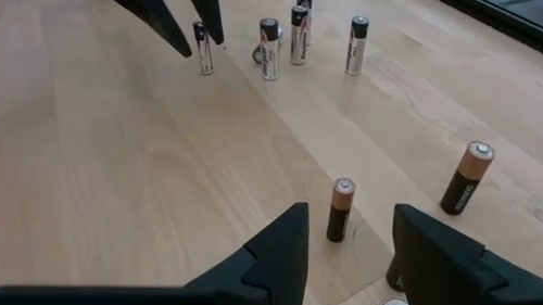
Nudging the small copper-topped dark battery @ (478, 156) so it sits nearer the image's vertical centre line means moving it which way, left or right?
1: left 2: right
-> 1: left
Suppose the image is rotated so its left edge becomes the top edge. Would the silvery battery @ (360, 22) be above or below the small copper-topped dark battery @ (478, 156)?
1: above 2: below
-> 1: above
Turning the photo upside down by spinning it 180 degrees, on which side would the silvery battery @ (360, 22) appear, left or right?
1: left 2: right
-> 1: left
